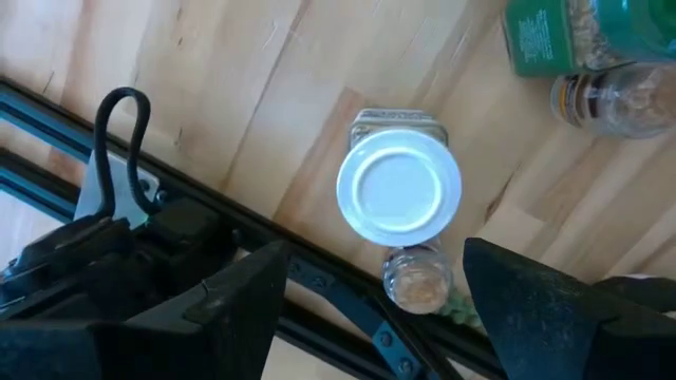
Is the pale-lidded spice jar at 618,101 to the left or right of the gripper in the image?
Right
Would the green jar at 571,36 be too far away for the gripper fingertips to reach if they can move at most 9 cm in a straight line?
Yes
Is it true that advancing the gripper 2.5 cm would make its fingertips overshoot the pale-lidded spice jar at 618,101?
No
